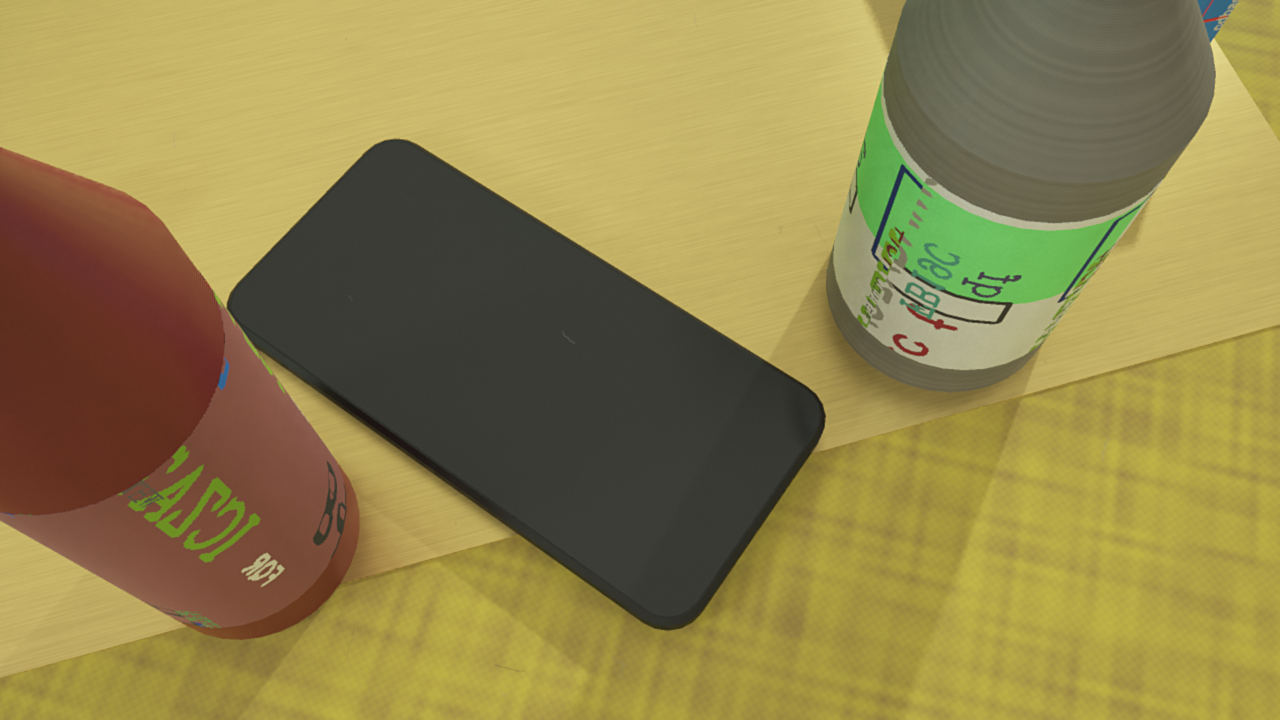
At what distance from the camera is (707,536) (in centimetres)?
28.6

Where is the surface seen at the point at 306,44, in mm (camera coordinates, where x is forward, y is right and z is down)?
(363, -106, -101)

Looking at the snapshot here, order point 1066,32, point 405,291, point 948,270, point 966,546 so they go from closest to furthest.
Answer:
point 1066,32 → point 948,270 → point 966,546 → point 405,291

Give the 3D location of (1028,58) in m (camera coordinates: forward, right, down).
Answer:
(0.210, 0.072, -0.056)

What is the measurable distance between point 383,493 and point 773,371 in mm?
108

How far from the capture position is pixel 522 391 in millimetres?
303

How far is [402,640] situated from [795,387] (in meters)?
0.120

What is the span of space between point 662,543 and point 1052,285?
0.111 metres

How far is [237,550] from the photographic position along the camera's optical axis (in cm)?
23.3

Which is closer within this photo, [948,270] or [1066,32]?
[1066,32]

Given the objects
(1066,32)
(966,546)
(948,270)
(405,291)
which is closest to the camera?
(1066,32)

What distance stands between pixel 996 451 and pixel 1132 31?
13.1cm

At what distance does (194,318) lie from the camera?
18.8cm

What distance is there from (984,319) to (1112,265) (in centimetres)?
8.0

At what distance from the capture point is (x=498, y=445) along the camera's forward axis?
0.296 metres

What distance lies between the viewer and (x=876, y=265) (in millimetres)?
278

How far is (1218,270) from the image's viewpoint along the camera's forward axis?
327 mm

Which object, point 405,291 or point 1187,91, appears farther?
point 405,291

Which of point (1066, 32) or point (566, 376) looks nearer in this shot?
point (1066, 32)

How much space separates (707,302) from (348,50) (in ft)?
0.472

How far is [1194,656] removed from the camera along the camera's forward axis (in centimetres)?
28.2

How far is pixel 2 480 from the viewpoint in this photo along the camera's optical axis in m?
0.173

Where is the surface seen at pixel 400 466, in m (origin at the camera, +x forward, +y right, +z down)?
(0.303, -0.064, 0.028)
